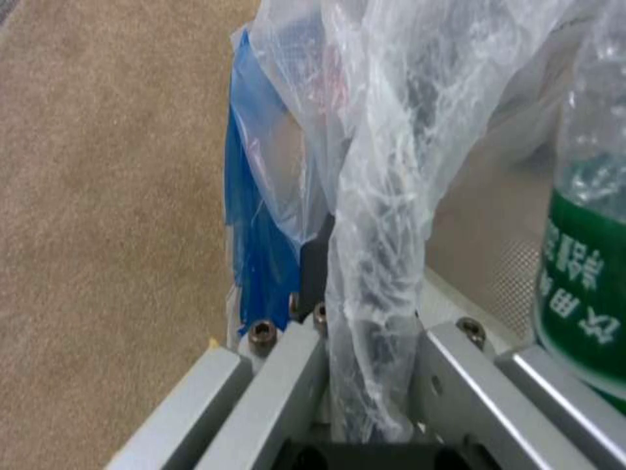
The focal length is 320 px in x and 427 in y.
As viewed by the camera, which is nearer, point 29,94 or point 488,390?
point 488,390

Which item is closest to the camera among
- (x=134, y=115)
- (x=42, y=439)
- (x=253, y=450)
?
(x=253, y=450)

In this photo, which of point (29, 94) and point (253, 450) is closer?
point (253, 450)

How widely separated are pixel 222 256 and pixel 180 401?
366 mm

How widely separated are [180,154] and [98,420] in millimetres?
262

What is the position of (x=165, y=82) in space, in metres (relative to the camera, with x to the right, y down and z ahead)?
(-0.215, -0.169, 0.463)

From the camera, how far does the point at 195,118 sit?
0.461 m

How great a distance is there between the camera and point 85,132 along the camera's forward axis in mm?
414

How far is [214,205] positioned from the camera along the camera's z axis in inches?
17.21

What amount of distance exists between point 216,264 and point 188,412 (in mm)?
366

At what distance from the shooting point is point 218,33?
509 mm

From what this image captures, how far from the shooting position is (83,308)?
366 mm

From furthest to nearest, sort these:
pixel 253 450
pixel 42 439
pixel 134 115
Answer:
1. pixel 134 115
2. pixel 42 439
3. pixel 253 450

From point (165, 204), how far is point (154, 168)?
0.043 meters

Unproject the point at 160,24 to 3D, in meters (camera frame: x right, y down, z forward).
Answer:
(-0.234, -0.245, 0.484)

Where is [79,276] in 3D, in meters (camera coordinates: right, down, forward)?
(-0.275, 0.035, 0.373)

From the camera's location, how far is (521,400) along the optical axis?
6.8 cm

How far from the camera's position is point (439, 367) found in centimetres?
8.3

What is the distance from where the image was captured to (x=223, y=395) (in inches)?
2.95

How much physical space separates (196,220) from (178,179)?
0.050m

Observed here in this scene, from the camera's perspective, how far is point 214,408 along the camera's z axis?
72mm

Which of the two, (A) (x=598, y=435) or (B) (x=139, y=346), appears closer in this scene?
(A) (x=598, y=435)

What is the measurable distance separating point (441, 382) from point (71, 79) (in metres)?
0.532
